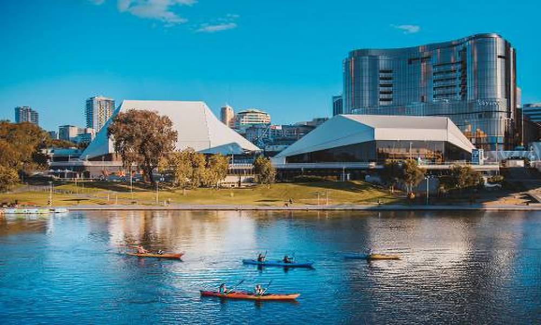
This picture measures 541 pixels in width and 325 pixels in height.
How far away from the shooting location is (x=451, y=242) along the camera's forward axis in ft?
240

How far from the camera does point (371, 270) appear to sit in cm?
5831

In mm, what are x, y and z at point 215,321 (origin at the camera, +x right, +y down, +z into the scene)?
(-4054, 11724, 42906)

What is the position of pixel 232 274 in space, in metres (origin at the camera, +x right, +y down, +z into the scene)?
(-3.66, 10.87, 56.53)

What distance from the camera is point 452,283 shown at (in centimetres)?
5269

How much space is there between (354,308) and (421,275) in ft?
41.5

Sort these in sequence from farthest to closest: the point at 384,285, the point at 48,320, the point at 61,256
the point at 61,256, the point at 384,285, the point at 48,320

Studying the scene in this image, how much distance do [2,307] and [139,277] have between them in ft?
41.9

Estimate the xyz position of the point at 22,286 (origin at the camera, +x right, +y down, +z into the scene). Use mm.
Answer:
(-22143, 11083, 51875)

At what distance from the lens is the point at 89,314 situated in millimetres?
44250

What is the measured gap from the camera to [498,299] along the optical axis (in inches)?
1896

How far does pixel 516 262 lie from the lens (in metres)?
62.5

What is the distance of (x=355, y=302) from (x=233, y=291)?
10196 millimetres

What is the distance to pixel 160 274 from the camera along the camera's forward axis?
56.1m

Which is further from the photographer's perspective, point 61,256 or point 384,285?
point 61,256

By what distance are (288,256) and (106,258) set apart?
20.1m

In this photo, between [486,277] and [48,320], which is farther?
[486,277]

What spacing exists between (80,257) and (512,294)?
44228 mm

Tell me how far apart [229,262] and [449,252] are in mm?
25645

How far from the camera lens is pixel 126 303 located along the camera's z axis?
46844mm

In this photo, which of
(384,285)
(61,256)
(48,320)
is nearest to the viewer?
(48,320)

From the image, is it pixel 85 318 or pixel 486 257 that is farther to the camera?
pixel 486 257

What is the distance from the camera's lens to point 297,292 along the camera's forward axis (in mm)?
50312
